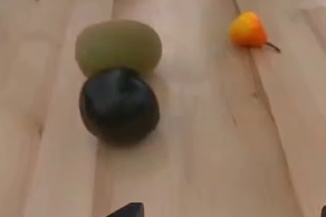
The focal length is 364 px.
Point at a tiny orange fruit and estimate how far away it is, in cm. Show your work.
Pixel: (248, 29)
Edge pixels: (253, 47), (257, 13)
Span in the image = √((257 − 253)² + (47 − 13)²) = 34 px
True span ≈ 3.1 cm
Distance from the camera = focal length × true span ÷ span in the image = 364 × 3.1 ÷ 34 = 33.2 cm
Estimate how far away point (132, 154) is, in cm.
27.2
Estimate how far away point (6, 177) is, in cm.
26.4
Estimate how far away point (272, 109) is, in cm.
29.7
